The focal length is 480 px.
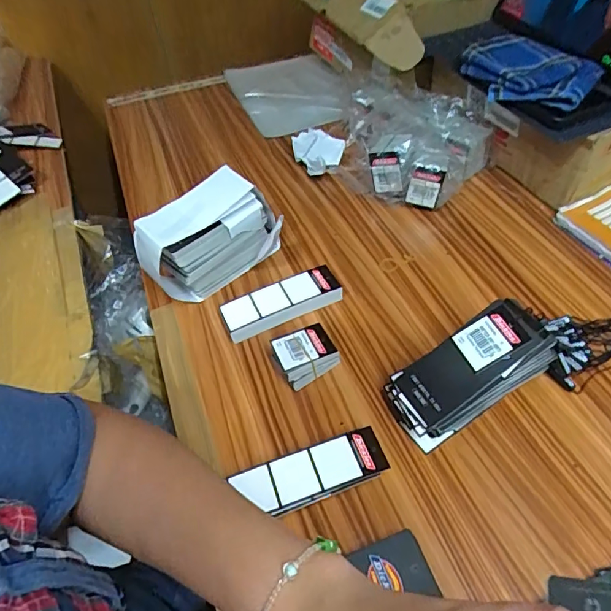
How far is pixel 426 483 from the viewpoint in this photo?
0.372 m

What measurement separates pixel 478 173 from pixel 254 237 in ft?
1.049

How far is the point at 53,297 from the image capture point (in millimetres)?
530

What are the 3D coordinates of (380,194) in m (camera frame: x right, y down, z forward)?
(0.093, -0.138, 0.589)

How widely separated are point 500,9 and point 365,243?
1.338ft

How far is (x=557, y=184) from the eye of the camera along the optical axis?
0.546 meters

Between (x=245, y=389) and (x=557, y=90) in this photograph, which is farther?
(x=557, y=90)

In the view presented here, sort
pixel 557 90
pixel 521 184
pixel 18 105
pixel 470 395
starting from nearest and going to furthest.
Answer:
pixel 470 395
pixel 557 90
pixel 521 184
pixel 18 105

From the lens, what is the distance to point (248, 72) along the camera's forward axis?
0.873 metres

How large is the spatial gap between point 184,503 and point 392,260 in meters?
0.347

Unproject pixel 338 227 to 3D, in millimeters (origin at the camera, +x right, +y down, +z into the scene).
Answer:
(41, -96, 581)

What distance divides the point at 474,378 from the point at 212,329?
0.254 meters

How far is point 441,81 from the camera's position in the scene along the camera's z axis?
2.290 feet

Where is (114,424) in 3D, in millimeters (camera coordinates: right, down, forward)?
(-127, 79, 316)

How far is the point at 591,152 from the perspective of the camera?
49.1 cm

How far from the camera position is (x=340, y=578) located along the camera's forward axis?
21.8cm

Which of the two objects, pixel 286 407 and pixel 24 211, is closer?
pixel 286 407

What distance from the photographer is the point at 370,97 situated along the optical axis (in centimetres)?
61.4

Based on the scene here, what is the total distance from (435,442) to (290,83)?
69.3 cm

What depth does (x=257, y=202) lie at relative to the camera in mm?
489

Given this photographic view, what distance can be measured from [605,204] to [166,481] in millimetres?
545

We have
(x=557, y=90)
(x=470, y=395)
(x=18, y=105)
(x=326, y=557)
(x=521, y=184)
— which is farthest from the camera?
(x=18, y=105)

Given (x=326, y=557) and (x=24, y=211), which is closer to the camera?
(x=326, y=557)
